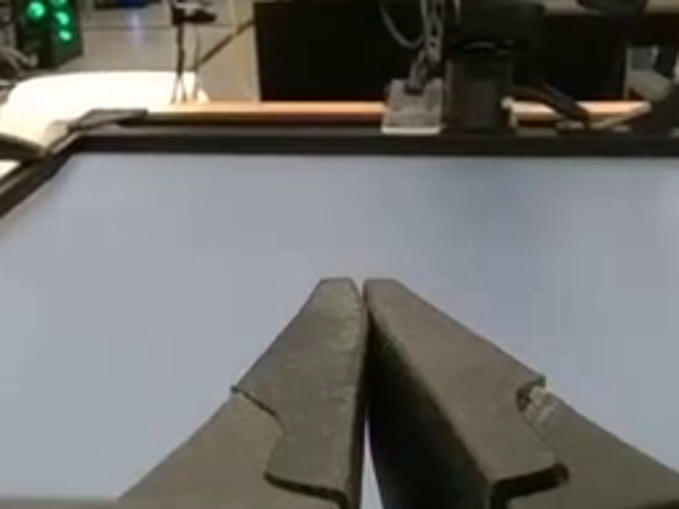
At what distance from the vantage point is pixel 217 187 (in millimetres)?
694

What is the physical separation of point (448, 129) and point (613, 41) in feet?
1.212

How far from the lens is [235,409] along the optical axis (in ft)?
0.234

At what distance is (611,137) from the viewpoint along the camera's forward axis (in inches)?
29.27

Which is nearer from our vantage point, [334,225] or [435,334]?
[435,334]

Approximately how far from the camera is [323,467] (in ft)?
0.209

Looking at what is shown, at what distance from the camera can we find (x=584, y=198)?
66.9 centimetres

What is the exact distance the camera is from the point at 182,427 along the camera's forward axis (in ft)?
1.339

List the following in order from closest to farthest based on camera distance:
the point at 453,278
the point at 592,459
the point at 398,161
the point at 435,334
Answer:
the point at 592,459 → the point at 435,334 → the point at 453,278 → the point at 398,161

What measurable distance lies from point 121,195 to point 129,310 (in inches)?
7.45

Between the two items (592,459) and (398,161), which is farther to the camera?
(398,161)

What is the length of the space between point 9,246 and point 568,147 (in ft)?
1.519

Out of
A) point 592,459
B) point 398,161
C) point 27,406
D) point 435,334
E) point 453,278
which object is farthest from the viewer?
point 398,161

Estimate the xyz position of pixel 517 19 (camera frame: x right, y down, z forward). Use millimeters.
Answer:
(145, -192, 703)

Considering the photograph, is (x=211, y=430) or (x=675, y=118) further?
(x=675, y=118)

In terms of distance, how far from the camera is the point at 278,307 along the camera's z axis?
0.513m

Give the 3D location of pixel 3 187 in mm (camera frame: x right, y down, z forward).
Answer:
(-262, -52, 654)

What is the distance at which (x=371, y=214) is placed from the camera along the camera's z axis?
0.640 metres

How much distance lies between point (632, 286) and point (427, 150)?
26.3cm

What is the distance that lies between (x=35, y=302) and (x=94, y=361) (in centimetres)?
8.5

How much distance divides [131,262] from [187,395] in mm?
166

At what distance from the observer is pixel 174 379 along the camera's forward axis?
0.444 m

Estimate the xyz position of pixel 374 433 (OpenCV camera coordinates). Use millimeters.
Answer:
(4, 20, 101)
